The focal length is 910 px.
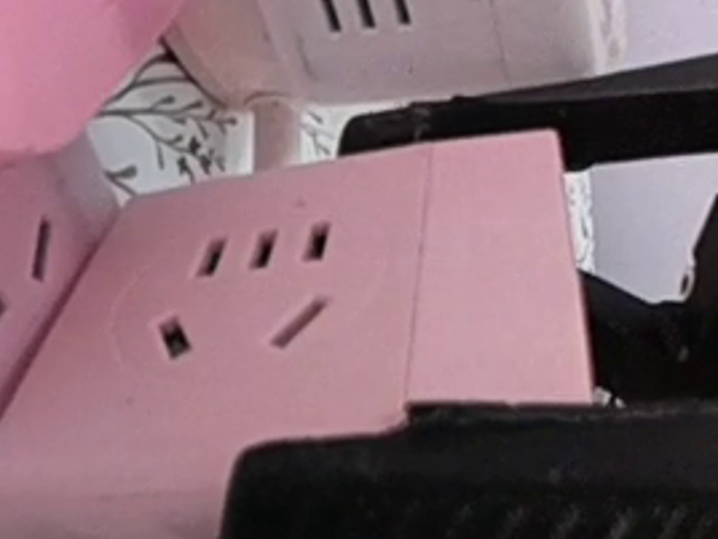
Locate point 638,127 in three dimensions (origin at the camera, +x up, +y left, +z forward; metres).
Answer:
(0.019, -0.037, 0.116)

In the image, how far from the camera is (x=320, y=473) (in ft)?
0.211

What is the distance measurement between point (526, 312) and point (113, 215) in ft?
0.201

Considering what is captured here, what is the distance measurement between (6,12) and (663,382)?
109 millimetres

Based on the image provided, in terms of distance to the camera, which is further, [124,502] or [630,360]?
[630,360]

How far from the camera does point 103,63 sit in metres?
0.089

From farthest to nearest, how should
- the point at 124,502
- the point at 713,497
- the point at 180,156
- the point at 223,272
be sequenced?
the point at 180,156 → the point at 223,272 → the point at 124,502 → the point at 713,497

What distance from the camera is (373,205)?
0.103 meters

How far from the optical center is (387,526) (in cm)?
6.4

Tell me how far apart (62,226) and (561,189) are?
59mm

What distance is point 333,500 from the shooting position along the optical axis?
64 millimetres

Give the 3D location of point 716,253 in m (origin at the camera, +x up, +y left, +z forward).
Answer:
(0.003, -0.055, 0.133)

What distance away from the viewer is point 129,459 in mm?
77

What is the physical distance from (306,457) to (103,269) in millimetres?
52

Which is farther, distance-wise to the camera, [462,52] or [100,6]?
[462,52]

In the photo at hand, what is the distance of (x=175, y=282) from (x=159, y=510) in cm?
3.2

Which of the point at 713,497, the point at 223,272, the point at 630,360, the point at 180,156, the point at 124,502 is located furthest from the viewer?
the point at 180,156

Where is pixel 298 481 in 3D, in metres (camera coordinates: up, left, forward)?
(-0.015, 0.004, 0.065)

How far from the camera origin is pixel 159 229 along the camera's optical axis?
11.2 cm

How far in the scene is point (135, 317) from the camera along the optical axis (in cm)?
9.7

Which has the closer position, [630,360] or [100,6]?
[100,6]

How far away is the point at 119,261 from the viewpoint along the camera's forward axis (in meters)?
0.108

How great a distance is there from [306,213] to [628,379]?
64 mm
